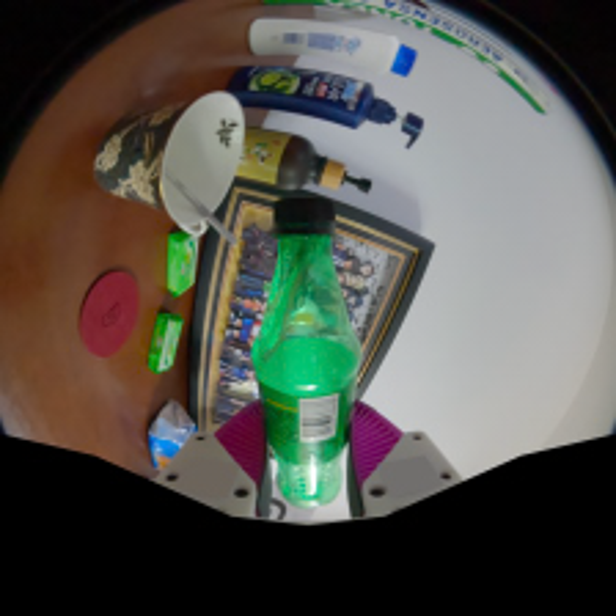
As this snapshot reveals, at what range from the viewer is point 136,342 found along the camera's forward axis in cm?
23.6

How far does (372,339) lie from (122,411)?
0.424m

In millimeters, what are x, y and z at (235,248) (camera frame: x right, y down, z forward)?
(-113, -90, 353)

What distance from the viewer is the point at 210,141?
0.460 feet

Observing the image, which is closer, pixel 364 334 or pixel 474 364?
pixel 364 334

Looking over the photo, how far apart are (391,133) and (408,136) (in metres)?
0.033

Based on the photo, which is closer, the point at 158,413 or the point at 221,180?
the point at 221,180

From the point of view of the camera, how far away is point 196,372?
41.8 cm

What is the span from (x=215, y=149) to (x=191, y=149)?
0.068 ft

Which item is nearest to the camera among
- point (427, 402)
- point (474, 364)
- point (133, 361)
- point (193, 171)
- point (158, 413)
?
point (193, 171)

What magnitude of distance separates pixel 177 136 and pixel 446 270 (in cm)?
48.4

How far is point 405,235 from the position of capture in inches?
13.47

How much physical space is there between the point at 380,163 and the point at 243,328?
38.5 cm

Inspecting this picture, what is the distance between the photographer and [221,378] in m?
0.444

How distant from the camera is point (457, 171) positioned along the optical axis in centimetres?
34.9

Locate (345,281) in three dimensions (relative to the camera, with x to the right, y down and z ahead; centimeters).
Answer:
(6.0, -4.1, 39.0)

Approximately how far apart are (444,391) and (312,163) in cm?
59.5

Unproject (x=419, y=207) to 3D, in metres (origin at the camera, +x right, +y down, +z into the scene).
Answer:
(0.206, -0.185, 0.387)

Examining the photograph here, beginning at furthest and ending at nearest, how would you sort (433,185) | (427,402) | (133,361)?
(427,402) > (433,185) > (133,361)

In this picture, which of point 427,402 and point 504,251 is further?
point 427,402

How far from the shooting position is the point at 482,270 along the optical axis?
414 mm

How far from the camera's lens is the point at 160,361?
27.5 centimetres

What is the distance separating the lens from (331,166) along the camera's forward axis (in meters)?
0.242
